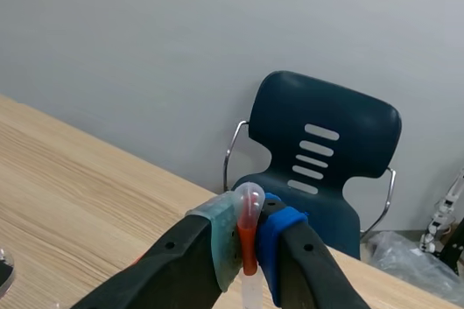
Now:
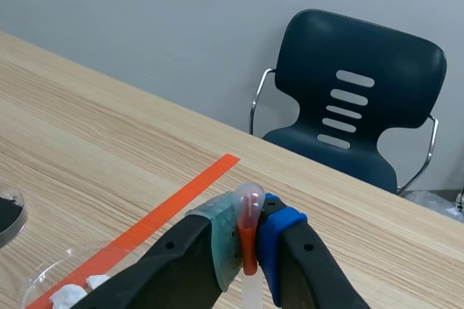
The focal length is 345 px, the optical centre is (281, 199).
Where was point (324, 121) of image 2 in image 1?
[294, 168]
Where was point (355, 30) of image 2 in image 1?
[322, 90]
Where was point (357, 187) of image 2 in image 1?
hidden
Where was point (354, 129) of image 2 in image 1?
[321, 176]
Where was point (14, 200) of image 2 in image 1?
[4, 260]
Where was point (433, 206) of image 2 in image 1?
[399, 246]
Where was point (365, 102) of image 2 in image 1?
[331, 153]
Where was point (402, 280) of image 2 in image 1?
out of view
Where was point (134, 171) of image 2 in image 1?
[111, 231]
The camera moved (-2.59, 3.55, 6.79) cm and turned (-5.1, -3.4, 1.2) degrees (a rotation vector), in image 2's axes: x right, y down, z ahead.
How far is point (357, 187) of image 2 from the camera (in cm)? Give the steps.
Same point in image 1: hidden, so can't triangulate
Depth by eye: about 42.2 cm
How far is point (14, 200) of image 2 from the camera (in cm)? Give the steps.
Same point in image 1: (4, 260)
Lens distortion: too large to triangulate
Depth by eye: about 29.7 cm
